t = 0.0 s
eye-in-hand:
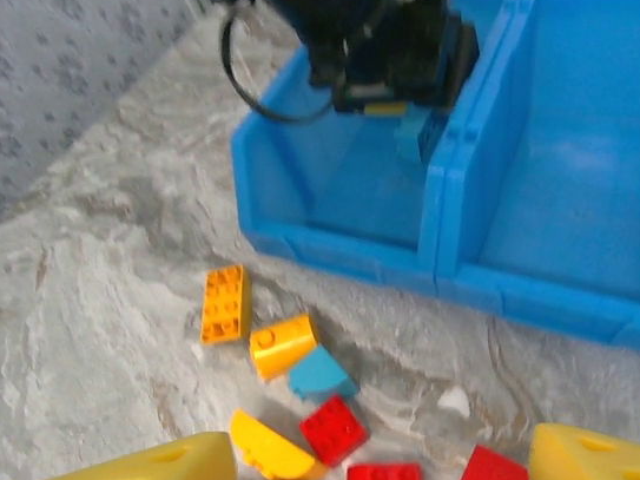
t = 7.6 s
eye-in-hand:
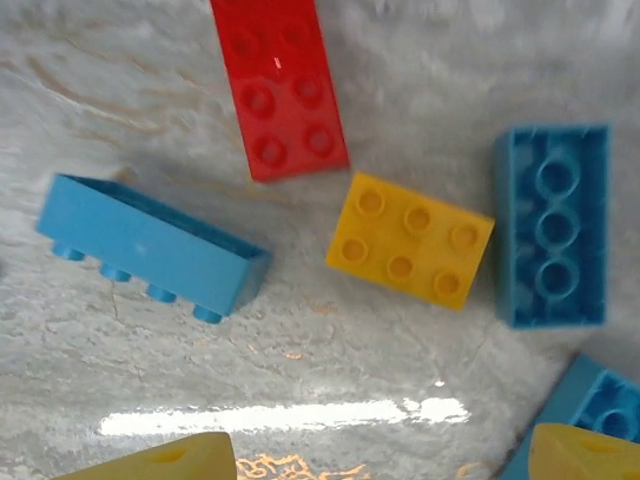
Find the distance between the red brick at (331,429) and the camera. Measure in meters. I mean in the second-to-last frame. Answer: 0.287
